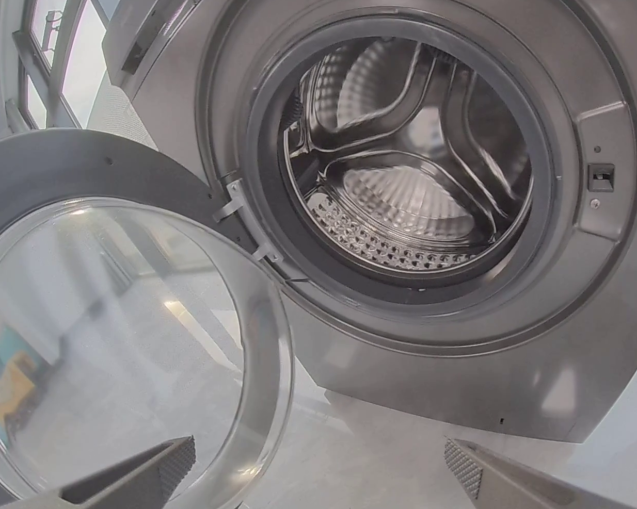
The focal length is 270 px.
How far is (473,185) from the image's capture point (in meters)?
0.46

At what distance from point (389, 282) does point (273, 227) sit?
0.18 metres

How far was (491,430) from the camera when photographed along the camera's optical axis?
1.196ft

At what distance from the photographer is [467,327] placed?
28.5 cm

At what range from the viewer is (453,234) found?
0.50 meters

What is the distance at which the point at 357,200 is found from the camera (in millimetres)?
594

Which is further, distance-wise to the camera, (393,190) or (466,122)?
(393,190)

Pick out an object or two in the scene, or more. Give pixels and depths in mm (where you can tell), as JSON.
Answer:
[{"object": "drum", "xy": [410, 159], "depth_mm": 495}, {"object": "open door", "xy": [96, 344]}]

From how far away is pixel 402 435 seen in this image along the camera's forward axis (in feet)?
1.48

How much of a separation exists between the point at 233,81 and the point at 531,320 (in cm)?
39.2

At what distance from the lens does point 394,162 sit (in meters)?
0.52

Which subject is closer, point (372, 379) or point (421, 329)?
point (421, 329)

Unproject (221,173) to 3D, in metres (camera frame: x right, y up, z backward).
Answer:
(-0.126, 0.110, -0.345)

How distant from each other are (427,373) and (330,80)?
22.42 inches

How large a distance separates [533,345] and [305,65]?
0.36 metres

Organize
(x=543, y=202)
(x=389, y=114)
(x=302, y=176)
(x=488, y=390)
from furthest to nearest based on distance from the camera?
(x=302, y=176)
(x=389, y=114)
(x=488, y=390)
(x=543, y=202)

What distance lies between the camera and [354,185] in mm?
598

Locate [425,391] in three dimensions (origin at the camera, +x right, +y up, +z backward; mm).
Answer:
(183, -224, -393)
